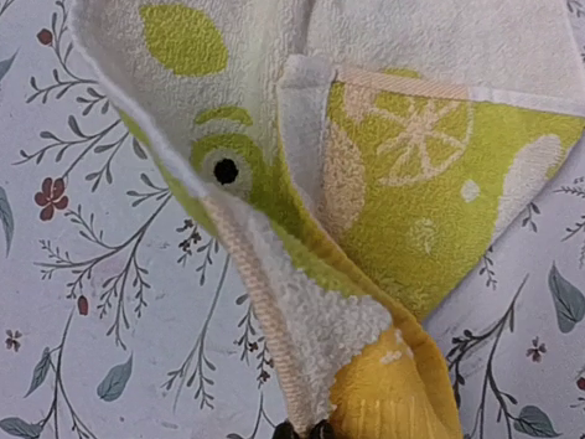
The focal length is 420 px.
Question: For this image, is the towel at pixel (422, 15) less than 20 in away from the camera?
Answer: Yes

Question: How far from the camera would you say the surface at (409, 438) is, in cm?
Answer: Approximately 11.3 cm.

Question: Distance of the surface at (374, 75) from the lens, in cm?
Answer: The camera is 15.7 cm from the surface at (374, 75).

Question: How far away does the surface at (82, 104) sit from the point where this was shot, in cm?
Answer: Approximately 16.4 cm.

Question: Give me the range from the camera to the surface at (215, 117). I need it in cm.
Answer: Roughly 15.8 cm from the viewpoint.

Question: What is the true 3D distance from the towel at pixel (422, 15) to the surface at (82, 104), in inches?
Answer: Around 6.0 in.

